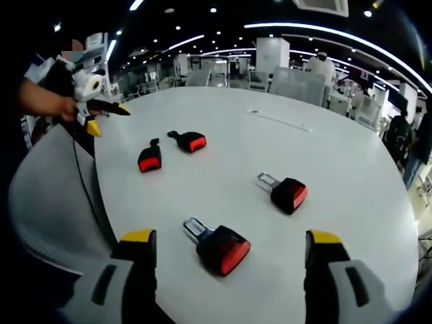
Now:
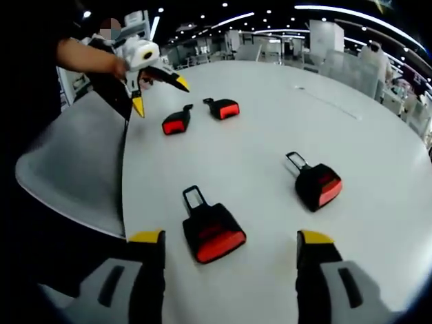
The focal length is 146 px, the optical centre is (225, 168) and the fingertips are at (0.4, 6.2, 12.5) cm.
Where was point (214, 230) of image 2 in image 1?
[228, 245]
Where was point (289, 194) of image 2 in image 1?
[268, 206]
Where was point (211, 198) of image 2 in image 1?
[207, 224]
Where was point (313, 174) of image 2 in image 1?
[284, 187]
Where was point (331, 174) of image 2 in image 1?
[297, 184]
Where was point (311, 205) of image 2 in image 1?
[288, 210]
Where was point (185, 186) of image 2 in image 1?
[182, 220]
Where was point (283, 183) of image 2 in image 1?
[260, 199]
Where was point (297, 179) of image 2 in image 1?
[272, 194]
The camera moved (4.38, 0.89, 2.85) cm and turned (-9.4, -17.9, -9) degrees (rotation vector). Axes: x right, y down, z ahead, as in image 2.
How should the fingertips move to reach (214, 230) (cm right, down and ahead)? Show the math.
Same point in image 1: (228, 245)
Lens distortion: small
With the camera's turn undone = (228, 245) rotated by (9.4, 17.9, 9) degrees = (263, 222)
Disparity in x = 263 − 214 = 49 px
Pixels from centre = 263 − 225 = 38 px
Depth = (focal length × move right − pixels from centre × move ahead) / disparity = (146 × 4.38 − 38 × 2.85) / 49 = (639.48 − 108.3) / 49 = 531.18 / 49 = 10.8 cm
Right of the camera ≈ -0.8 cm
Down from the camera ≈ 5.0 cm
Offset = (right, down, depth) − fingertips = (-0.8, 5.0, 10.8) − (0.4, 6.2, 12.5) = (-1.2, -1.2, -1.7) cm
If I closed now, would that point be between the fingertips? maybe
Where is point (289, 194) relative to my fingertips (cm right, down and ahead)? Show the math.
Same point in image 1: (268, 206)
Lens distortion: too large to triangulate
Depth by eye ≈ 16.0 cm
Right of the camera ≈ 7.7 cm
Down from the camera ≈ 3.1 cm
Offset = (right, down, depth) − fingertips = (7.7, 3.1, 16.0) − (0.4, 6.2, 12.5) = (7.3, -3.1, 3.5) cm
If I closed now, would that point be between the fingertips? no
